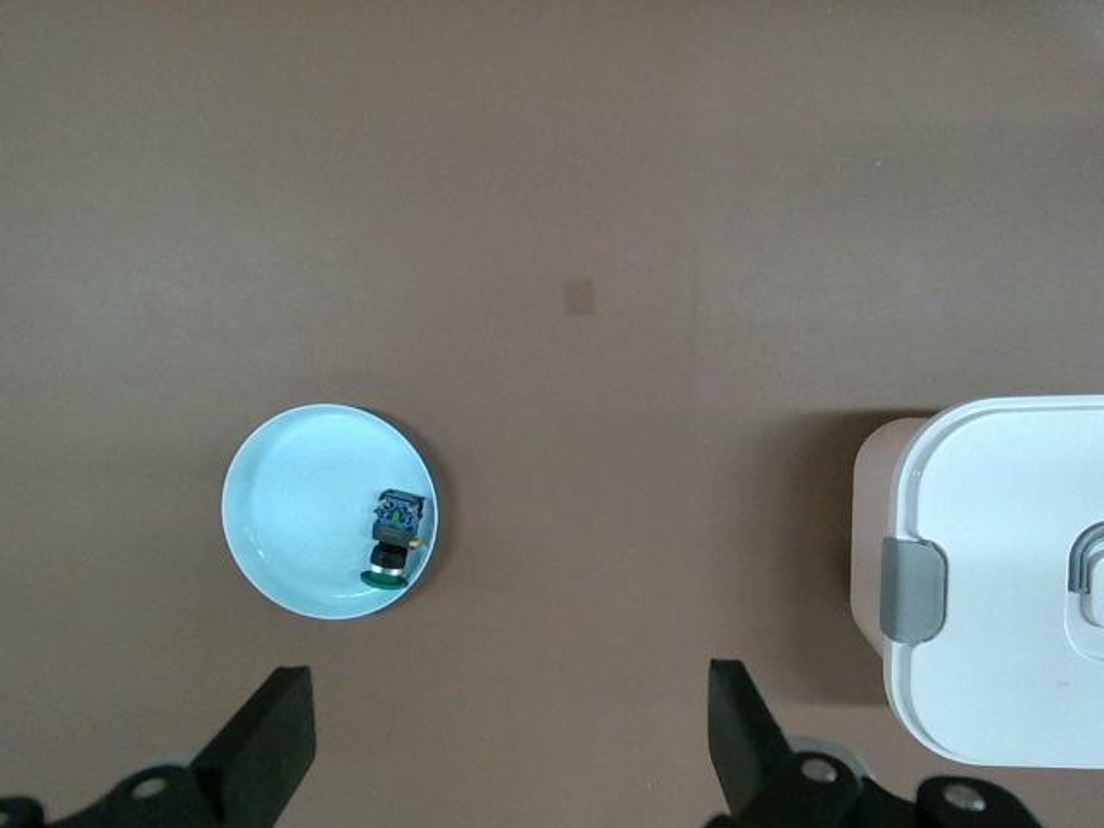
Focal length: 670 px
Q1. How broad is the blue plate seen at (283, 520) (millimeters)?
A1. Around 185 mm across.

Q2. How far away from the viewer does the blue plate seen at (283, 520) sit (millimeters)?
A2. Maybe 579 mm.

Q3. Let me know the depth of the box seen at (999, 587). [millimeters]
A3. Its depth is about 409 mm.

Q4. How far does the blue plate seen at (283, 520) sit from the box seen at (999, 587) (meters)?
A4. Roughly 0.539 m.

